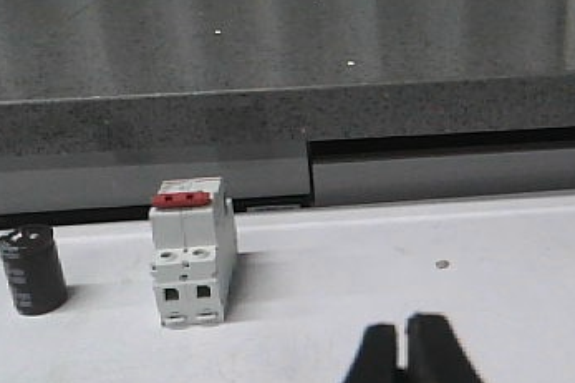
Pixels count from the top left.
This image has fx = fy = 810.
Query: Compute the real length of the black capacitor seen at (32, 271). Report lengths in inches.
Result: About 2.1 inches.
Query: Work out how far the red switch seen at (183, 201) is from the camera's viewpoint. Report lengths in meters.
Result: About 0.452 meters.
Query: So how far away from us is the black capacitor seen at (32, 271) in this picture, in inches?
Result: About 18.5 inches.
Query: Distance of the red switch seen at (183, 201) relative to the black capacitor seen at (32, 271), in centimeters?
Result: About 10.0 centimeters.
